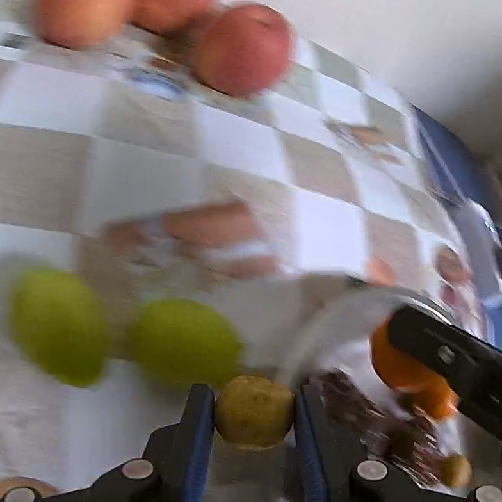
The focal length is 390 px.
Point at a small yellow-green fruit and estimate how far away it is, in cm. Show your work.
Pixel: (254, 410)
Opposite edges: (254, 374), (254, 450)
Size in the image = 450 - 374 = 76 px
True size: about 2.4 cm
Depth = focal length * true size / size in the image = 390 * 2.4 / 76 = 12.3 cm
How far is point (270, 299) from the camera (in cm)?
23.4
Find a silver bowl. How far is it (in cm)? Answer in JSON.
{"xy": [307, 335], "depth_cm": 19.9}
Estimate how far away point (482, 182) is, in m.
0.538
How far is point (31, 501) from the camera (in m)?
0.063
